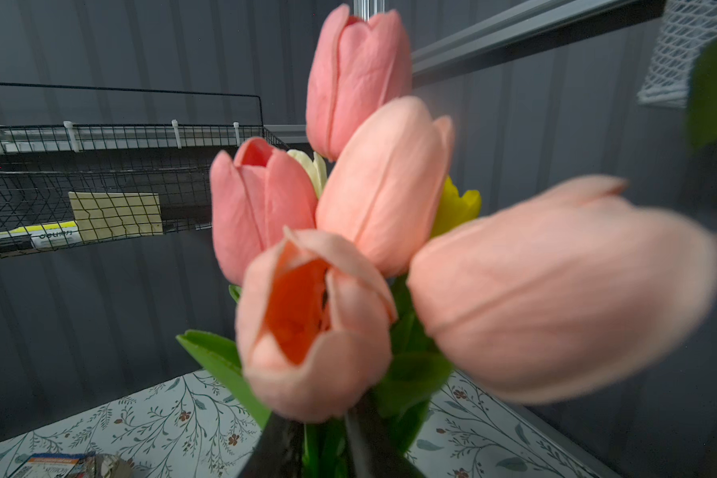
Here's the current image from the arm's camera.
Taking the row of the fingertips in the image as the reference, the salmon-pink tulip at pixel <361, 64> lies above it.
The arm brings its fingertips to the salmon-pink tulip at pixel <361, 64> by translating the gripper 0.9 cm to the right, 9.4 cm up and 2.6 cm forward.
